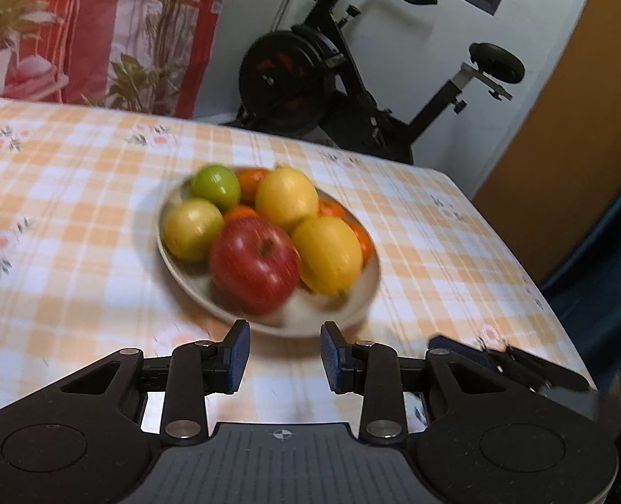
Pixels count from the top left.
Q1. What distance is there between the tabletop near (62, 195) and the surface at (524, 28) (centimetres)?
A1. 151.1

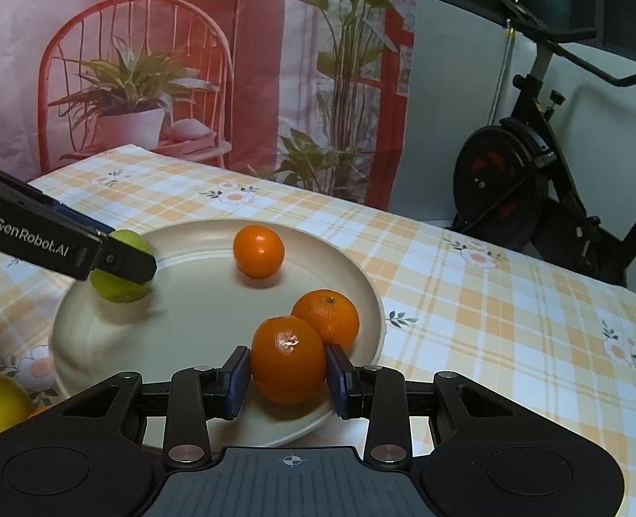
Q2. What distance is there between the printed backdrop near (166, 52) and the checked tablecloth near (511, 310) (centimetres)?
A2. 68.9

